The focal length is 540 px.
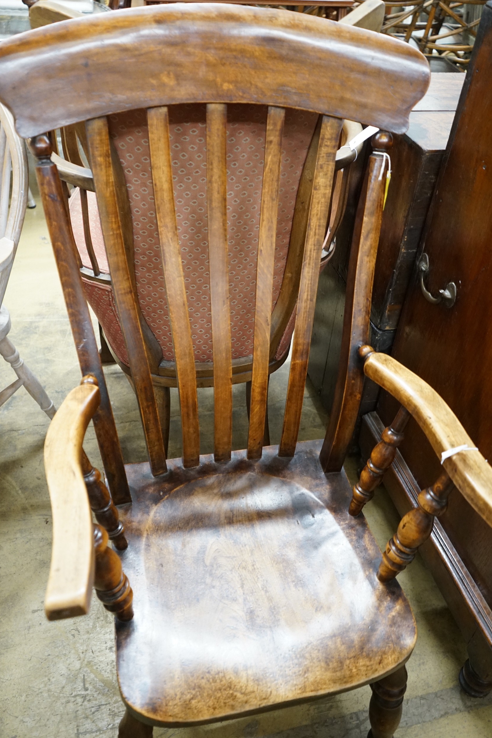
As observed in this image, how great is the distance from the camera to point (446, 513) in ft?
3.62

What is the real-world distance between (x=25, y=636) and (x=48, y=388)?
31.2 inches

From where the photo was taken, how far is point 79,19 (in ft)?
1.99

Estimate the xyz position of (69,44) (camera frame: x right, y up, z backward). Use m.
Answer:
(-0.20, 0.36, -0.61)

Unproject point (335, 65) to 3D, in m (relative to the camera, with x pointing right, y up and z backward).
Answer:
(0.11, 0.38, -0.67)

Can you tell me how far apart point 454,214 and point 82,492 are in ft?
2.55

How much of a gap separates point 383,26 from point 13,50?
12.5 ft

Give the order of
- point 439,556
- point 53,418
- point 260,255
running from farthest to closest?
point 439,556, point 260,255, point 53,418

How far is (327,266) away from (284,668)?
3.41 ft

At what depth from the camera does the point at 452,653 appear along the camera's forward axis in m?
1.17

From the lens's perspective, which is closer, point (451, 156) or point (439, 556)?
point (451, 156)

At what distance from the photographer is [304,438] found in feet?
5.27

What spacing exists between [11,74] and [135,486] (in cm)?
60

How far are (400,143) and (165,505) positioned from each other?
31.8 inches

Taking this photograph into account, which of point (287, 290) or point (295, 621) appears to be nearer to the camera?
point (295, 621)

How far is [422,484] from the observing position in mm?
1189

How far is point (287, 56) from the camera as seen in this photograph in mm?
666

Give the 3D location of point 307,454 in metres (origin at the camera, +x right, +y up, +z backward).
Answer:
(0.11, -0.15, -0.97)

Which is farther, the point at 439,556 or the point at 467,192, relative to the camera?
the point at 439,556

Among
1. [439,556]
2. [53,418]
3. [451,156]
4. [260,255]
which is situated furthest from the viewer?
[439,556]

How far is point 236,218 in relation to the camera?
0.92 meters

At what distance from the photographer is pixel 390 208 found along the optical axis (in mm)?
1117

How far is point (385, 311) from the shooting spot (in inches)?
46.4
